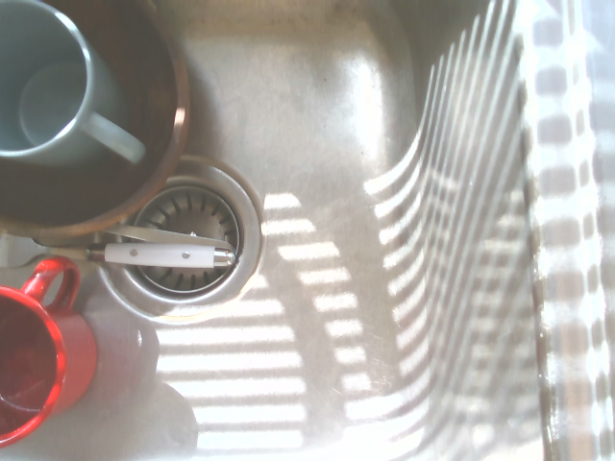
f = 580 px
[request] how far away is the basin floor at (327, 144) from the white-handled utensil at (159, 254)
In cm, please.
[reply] About 15 cm.
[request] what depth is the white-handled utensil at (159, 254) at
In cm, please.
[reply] About 42 cm.
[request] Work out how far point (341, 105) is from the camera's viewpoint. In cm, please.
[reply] About 44 cm.
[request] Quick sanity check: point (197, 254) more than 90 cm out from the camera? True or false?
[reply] False.
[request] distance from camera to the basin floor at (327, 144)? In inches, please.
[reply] About 17 in.
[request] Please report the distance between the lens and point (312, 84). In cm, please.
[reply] About 44 cm.
